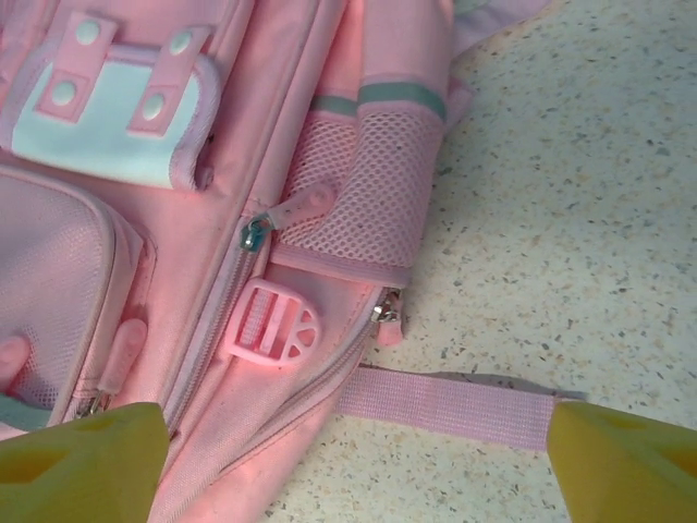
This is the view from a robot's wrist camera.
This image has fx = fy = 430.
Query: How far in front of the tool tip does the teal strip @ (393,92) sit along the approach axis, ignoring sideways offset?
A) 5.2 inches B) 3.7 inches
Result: A
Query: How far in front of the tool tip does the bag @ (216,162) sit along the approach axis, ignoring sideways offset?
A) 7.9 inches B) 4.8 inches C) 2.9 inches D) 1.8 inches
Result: B
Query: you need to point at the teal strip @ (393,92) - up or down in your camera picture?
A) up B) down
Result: A
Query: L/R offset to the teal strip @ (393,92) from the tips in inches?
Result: Right 0.7 inches.
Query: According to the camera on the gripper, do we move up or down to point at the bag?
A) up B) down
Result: A
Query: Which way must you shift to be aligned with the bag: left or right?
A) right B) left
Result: B
